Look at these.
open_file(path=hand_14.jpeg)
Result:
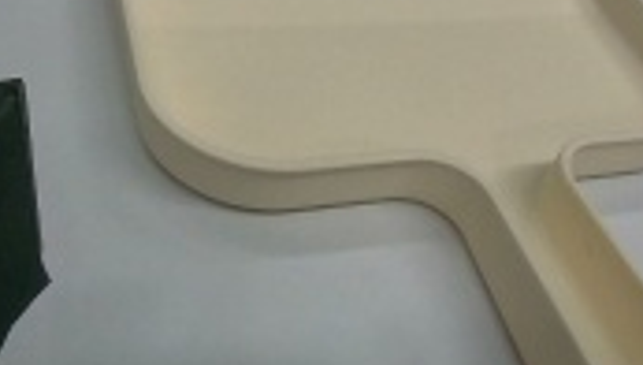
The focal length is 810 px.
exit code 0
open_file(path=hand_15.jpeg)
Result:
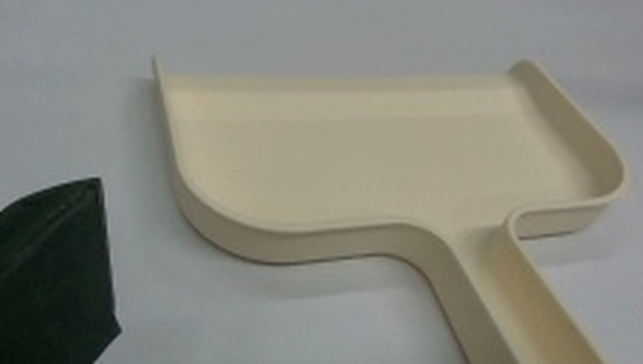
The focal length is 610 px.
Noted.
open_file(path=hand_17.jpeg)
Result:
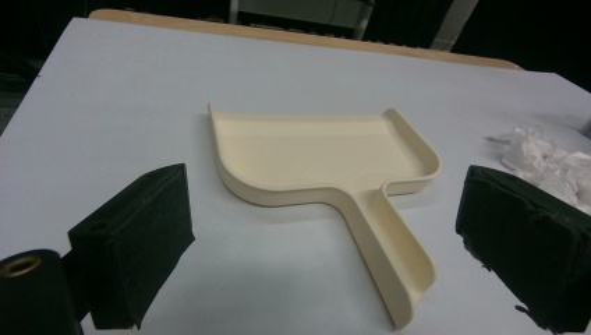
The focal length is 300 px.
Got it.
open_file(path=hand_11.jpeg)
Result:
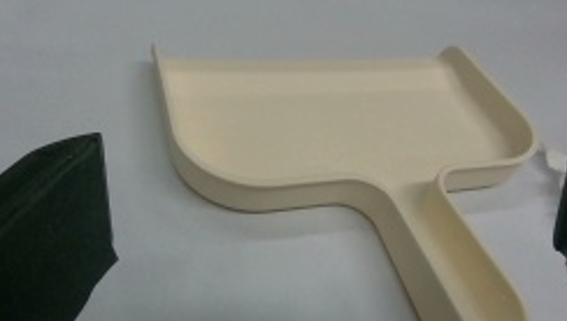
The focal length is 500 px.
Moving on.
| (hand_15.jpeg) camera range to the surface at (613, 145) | 10 inches. |
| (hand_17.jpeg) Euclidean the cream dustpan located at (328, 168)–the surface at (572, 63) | 50 inches. |
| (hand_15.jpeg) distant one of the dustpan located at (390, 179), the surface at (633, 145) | The surface at (633, 145). |
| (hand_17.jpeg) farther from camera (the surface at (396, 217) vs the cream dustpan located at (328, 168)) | The cream dustpan located at (328, 168). |
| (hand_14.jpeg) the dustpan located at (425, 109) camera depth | 9 inches. |
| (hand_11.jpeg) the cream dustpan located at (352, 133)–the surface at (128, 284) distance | 5 inches. |
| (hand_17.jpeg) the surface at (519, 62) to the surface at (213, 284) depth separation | 41 inches. |
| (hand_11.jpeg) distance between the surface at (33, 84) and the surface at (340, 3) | 8 inches. |
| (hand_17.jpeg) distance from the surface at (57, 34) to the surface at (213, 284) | 58 inches. |
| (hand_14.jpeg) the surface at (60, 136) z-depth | 8 inches. |
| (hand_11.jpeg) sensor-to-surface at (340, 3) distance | 13 inches. |
